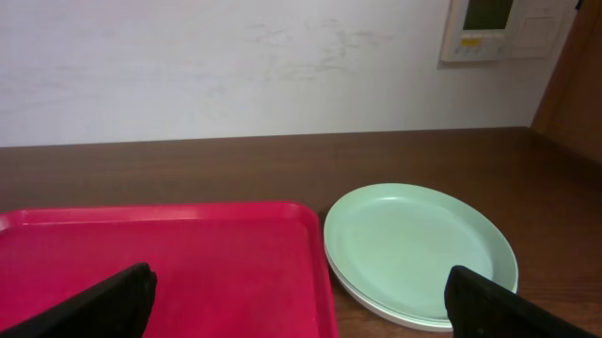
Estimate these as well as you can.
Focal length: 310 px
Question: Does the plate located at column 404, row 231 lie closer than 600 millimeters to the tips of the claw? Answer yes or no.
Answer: yes

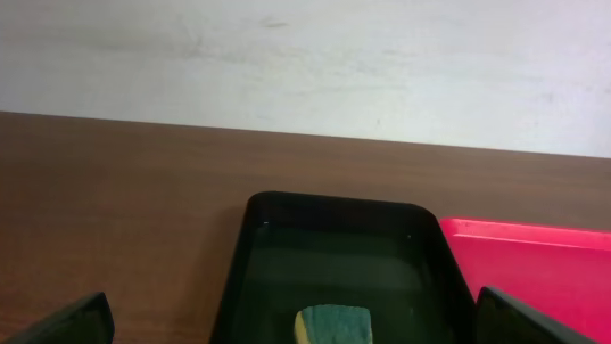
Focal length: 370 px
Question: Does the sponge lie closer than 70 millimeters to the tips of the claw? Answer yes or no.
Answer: no

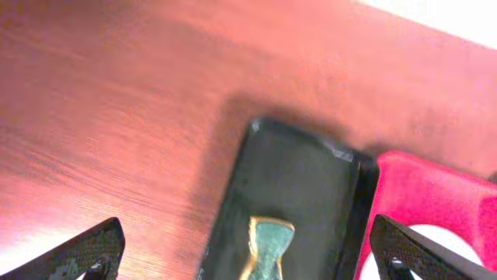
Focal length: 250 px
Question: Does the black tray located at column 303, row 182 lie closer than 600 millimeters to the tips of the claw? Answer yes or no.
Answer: yes

